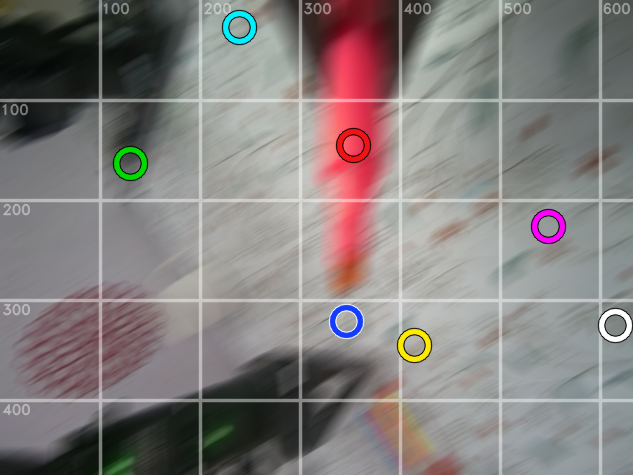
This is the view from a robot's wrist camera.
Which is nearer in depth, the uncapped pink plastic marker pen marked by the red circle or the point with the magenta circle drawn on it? The uncapped pink plastic marker pen marked by the red circle.
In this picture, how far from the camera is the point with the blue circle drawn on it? Around 32.5 cm.
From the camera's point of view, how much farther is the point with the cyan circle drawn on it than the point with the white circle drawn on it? Around 10.9 cm.
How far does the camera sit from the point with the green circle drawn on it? Around 53.5 cm.
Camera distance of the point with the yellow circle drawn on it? Around 26.6 cm.
